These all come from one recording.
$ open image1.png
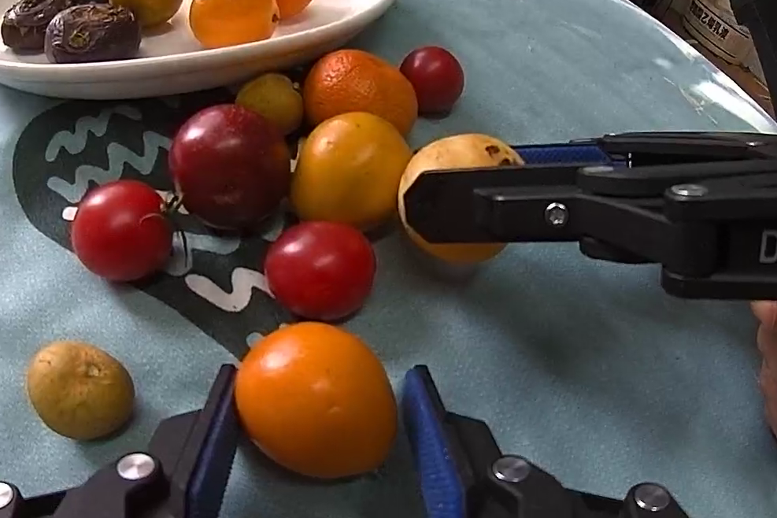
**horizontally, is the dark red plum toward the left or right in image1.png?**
Left.

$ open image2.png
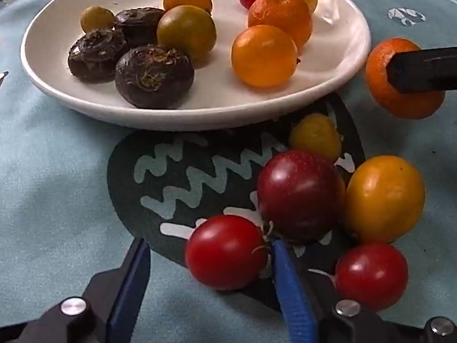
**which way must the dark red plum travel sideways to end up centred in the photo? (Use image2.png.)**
Left.

